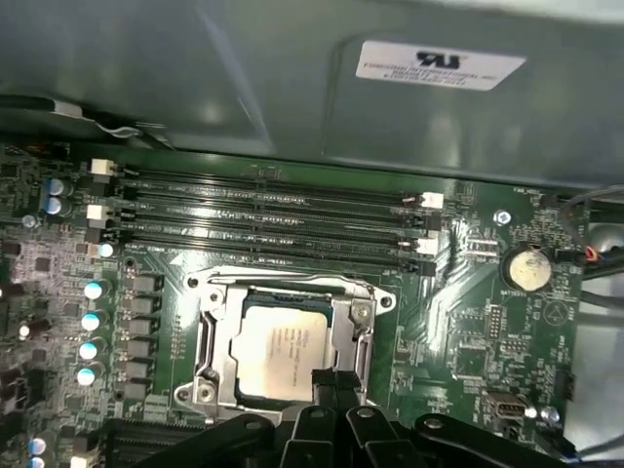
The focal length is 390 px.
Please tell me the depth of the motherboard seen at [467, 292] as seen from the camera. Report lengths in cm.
The depth of the motherboard seen at [467, 292] is 19.2 cm.
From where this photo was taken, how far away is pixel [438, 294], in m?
In camera coordinates, pixel [438, 294] has a depth of 0.192 m.
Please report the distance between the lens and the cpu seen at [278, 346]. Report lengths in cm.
From the viewpoint of this photo, the cpu seen at [278, 346] is 18.4 cm away.
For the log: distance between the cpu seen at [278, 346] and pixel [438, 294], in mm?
Going straight from the cpu seen at [278, 346] to pixel [438, 294] covers 83 mm.
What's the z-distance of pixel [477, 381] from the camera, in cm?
The estimated depth of pixel [477, 381] from the camera is 19.3 cm.
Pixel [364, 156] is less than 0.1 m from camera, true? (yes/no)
no
